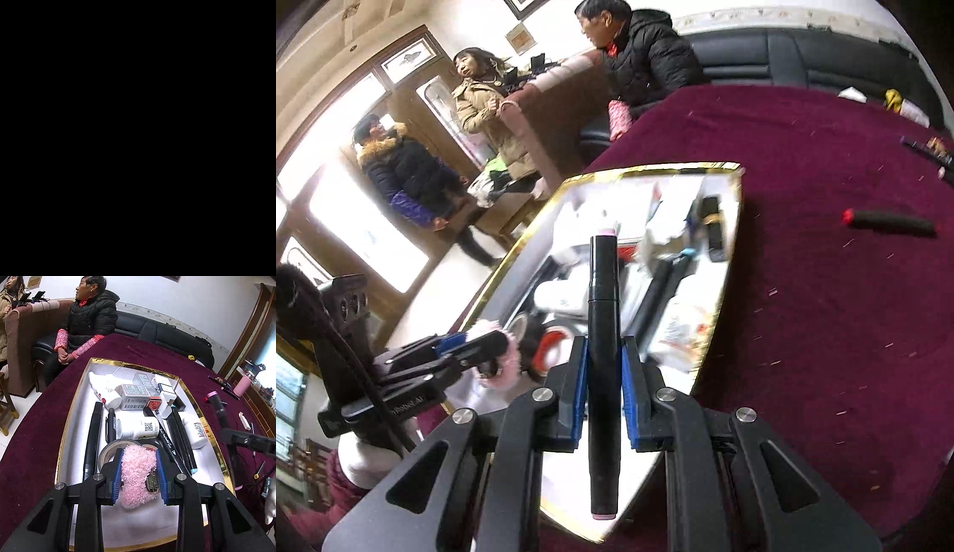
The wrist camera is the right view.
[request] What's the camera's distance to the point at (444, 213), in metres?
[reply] around 1.182 metres
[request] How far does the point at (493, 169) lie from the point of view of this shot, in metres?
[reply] around 1.757 metres
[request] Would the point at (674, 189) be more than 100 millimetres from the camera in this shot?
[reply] yep
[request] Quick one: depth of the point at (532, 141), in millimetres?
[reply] around 1128 millimetres
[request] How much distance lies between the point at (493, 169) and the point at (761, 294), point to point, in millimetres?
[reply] around 2031 millimetres
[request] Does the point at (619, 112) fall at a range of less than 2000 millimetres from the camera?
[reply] yep
